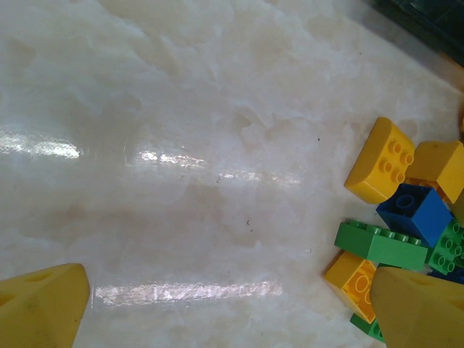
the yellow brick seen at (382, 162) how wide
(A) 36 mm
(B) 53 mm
A
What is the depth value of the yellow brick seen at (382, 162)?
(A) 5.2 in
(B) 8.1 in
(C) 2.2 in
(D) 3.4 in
B
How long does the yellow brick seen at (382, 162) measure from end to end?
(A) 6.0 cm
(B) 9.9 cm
A
